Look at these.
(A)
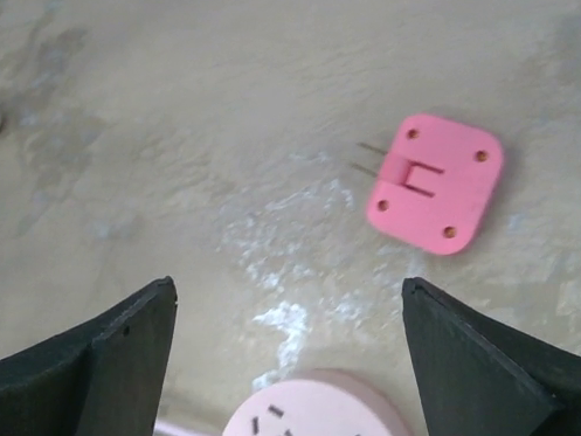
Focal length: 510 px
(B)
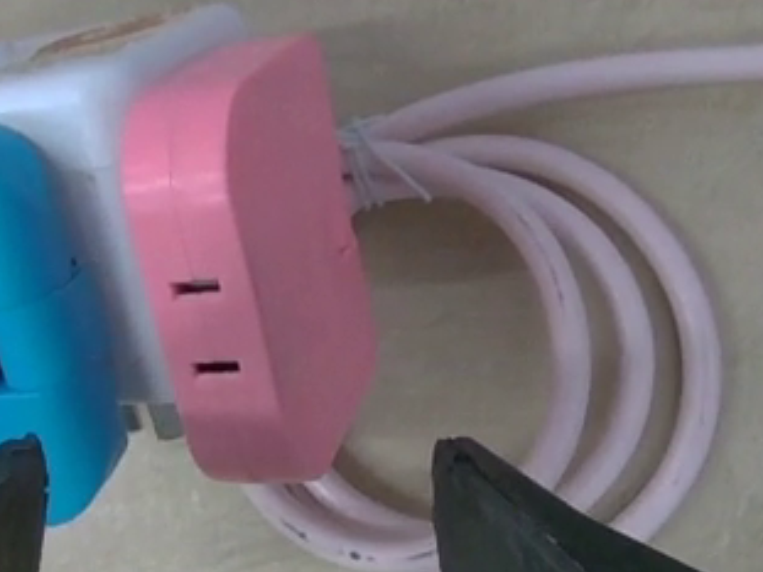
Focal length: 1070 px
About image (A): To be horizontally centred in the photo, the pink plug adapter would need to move left.
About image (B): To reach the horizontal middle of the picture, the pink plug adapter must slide right.
